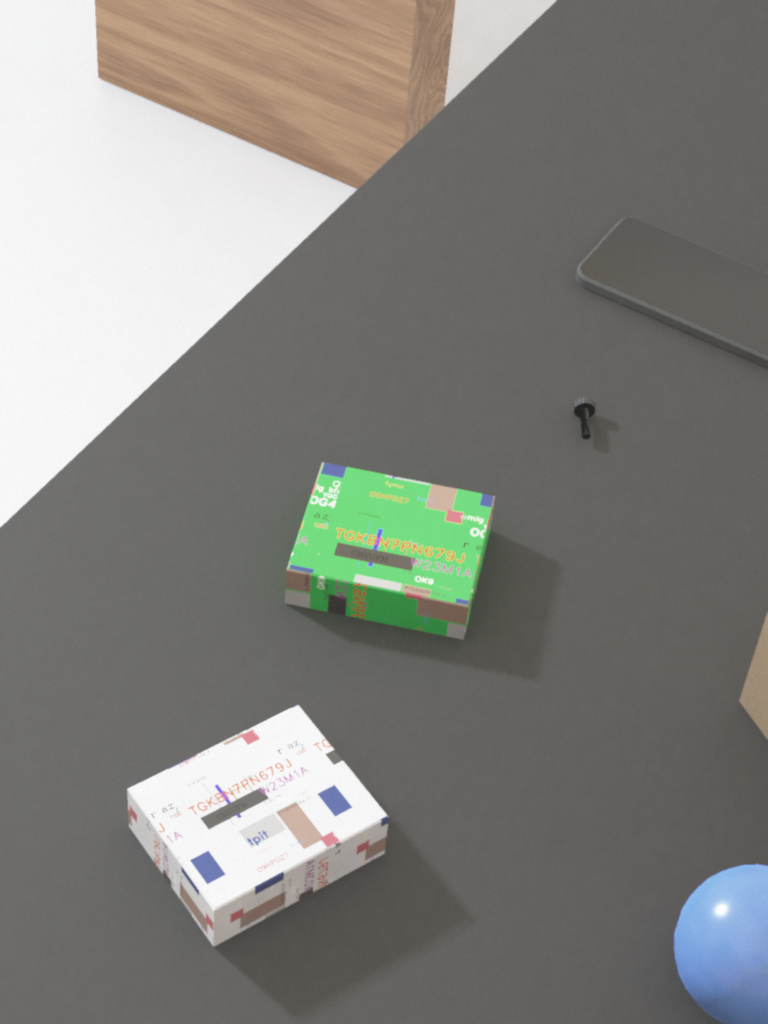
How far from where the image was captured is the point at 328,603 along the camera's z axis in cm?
95.9

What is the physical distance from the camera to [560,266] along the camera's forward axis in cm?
115.9

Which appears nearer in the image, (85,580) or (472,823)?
(472,823)

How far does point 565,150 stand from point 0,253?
4.234 feet

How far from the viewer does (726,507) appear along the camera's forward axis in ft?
3.386

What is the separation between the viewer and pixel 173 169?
252.7 centimetres

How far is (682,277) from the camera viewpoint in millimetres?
1147

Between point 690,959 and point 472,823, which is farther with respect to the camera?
point 472,823

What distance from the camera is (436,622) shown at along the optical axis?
95.2 centimetres

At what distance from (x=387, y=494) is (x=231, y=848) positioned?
0.225 m

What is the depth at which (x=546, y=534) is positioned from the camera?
3.314 ft

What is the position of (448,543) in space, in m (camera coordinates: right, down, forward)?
(0.031, 0.015, 0.966)

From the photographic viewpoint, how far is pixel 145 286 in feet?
7.763

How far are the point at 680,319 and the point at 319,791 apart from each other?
40.2cm

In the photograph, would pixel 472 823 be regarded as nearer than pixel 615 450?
Yes

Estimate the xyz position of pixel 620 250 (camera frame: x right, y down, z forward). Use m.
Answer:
(0.138, -0.153, 1.160)

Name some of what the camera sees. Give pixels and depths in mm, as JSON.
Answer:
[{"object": "bolt", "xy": [584, 413], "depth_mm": 1062}]

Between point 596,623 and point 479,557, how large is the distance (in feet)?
0.220
